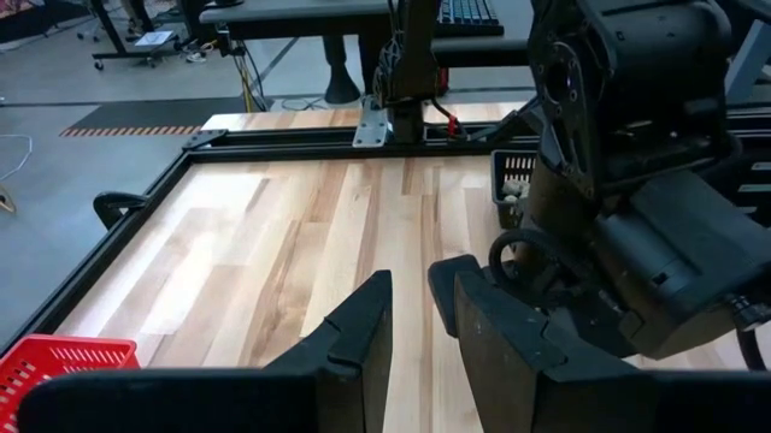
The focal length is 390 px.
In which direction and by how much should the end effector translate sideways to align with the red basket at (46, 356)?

0.317 metres left

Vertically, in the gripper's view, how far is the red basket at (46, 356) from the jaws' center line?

0.177 metres down

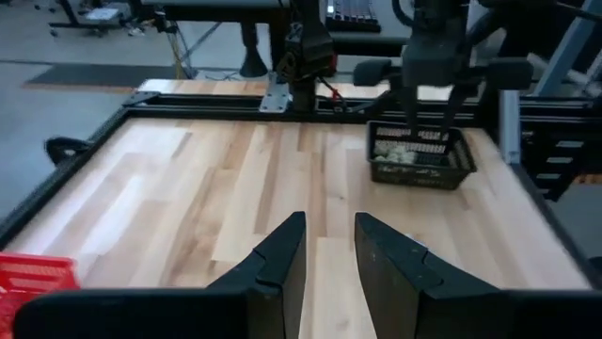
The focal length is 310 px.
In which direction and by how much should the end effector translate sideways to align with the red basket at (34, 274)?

0.303 metres left

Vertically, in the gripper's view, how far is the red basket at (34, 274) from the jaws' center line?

0.160 metres down

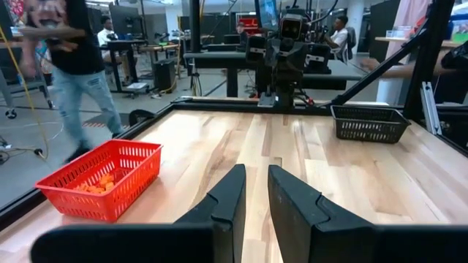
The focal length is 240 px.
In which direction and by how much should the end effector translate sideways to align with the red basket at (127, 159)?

0.210 metres left

